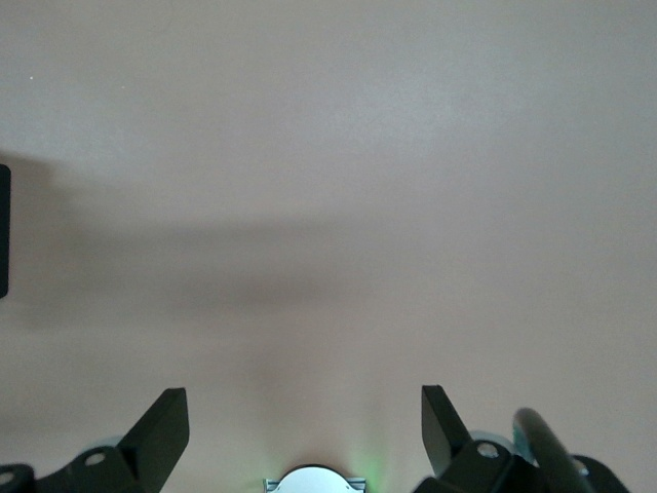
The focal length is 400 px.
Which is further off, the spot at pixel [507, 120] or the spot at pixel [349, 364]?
the spot at pixel [349, 364]
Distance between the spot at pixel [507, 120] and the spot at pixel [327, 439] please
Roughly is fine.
61 cm
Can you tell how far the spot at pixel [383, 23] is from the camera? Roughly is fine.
56 cm
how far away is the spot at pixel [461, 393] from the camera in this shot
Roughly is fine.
68 cm
